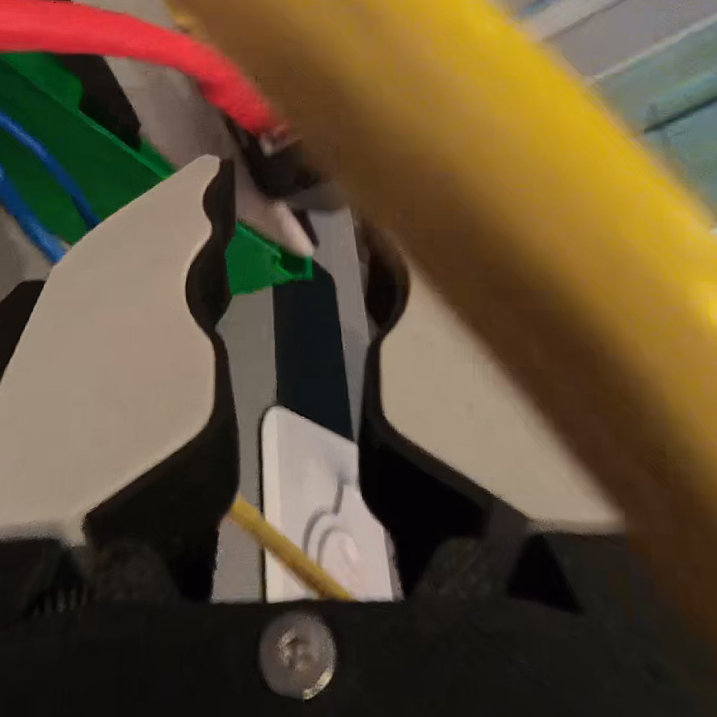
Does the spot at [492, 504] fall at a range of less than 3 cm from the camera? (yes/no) no
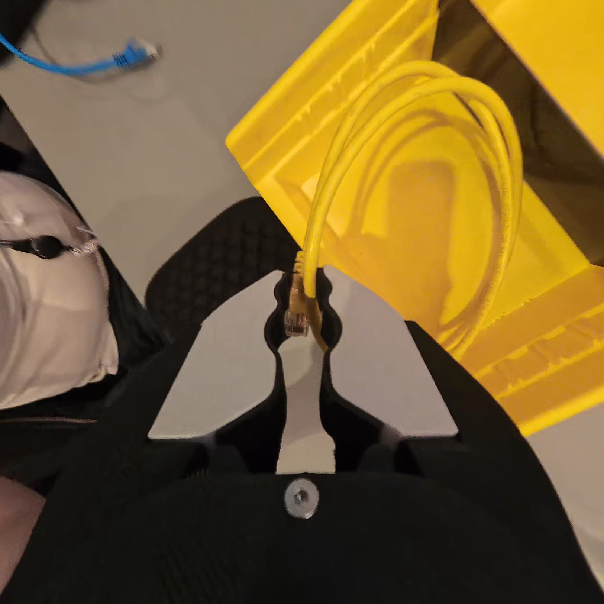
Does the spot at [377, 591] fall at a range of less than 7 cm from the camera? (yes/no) yes
